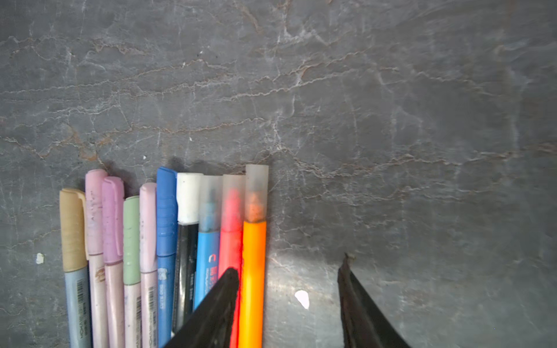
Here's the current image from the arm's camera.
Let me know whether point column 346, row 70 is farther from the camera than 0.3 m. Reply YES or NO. NO.
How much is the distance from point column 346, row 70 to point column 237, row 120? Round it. ~8 cm.
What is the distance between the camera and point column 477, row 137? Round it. ~12 cm.
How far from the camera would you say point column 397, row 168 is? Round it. ~13 cm.
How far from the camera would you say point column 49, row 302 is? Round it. ~16 cm.
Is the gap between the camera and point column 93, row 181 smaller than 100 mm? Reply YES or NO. NO.
